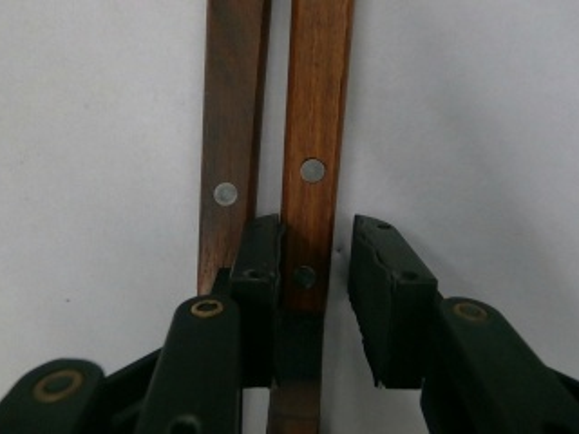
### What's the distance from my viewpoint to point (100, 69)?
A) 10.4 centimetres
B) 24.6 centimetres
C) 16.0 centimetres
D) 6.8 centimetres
A

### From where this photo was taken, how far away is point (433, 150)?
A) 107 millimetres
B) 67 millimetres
A

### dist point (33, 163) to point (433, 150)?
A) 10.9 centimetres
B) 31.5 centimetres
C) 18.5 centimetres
A

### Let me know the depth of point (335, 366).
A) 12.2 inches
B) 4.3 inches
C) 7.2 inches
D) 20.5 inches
B

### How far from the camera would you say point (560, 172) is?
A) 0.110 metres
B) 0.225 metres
A

